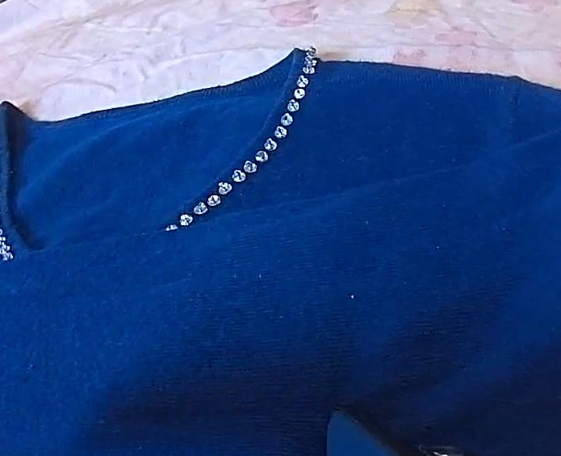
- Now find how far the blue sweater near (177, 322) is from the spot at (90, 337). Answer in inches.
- Estimated: 1 inch.
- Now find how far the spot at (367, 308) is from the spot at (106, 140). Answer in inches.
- Estimated: 6 inches.
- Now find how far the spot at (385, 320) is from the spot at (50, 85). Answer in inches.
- Estimated: 10 inches.
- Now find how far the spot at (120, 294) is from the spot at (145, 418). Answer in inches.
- Estimated: 2 inches.
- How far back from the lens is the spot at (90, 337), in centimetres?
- 18 centimetres.
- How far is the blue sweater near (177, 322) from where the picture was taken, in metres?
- It's 0.17 metres away.
